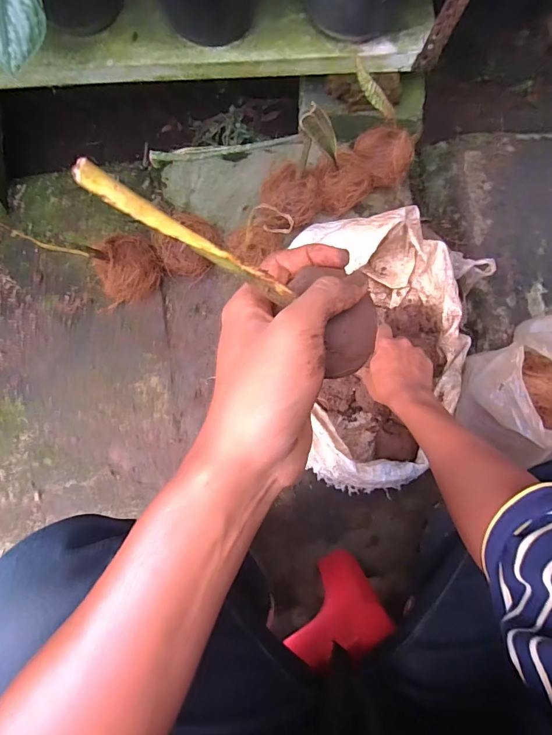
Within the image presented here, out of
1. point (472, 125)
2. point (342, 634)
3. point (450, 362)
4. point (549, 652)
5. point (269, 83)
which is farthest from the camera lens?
point (472, 125)

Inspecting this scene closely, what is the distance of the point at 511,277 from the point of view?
750mm

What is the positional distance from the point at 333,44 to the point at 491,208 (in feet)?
1.31

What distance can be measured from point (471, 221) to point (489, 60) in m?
0.38

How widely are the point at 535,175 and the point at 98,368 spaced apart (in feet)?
2.81

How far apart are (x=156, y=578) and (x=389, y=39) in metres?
0.73

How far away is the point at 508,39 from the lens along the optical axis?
808 millimetres

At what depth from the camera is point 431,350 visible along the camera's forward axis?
703mm

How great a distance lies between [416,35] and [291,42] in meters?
0.18

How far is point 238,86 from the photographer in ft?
2.69

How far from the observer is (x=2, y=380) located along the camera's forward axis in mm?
676

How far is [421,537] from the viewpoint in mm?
695

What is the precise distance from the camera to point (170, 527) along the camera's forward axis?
7.70 inches

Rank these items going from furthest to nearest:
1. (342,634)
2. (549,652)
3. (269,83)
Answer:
(269,83)
(342,634)
(549,652)

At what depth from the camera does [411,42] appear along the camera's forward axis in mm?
592

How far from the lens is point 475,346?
76.6 cm

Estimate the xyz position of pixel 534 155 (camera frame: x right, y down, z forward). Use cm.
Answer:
(47.9, -39.4, 75.2)

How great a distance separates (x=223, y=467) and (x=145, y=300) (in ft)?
1.82

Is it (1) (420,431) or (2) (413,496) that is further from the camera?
(2) (413,496)

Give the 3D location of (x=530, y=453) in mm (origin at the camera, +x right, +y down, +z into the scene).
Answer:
(316, 107, 503)

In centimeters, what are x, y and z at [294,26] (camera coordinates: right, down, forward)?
(2.7, -47.9, 56.9)

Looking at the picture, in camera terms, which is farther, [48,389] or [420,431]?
[48,389]

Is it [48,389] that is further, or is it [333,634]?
[48,389]
